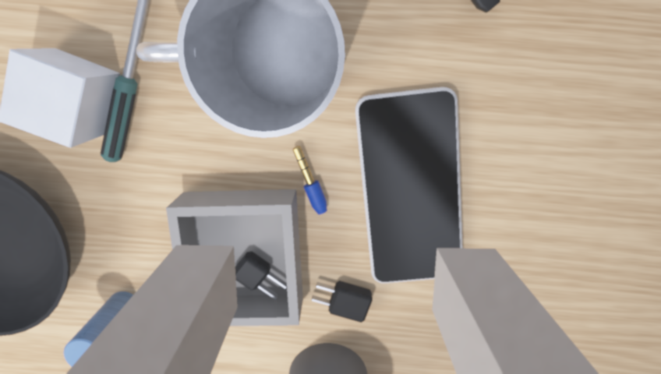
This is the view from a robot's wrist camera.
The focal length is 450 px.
1. What's the depth of the surface at [268, 297] in this frame?
[a] 15 inches [b] 30 inches
a
2. Give the depth of the tray at [245, 240] relative to the camera.
[a] 7 inches [b] 14 inches
b
3. Range to the plug at [311, 185]?
[a] 6 inches [b] 13 inches [c] 3 inches
b
